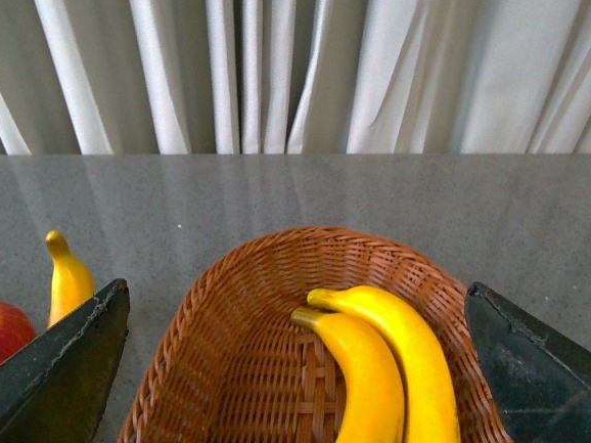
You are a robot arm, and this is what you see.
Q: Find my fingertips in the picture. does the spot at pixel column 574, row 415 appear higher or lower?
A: lower
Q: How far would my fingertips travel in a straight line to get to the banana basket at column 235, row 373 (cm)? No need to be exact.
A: 26 cm
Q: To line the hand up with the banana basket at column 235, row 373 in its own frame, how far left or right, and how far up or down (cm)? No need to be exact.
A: left: 3 cm and down: 22 cm
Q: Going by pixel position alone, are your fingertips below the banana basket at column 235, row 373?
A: no
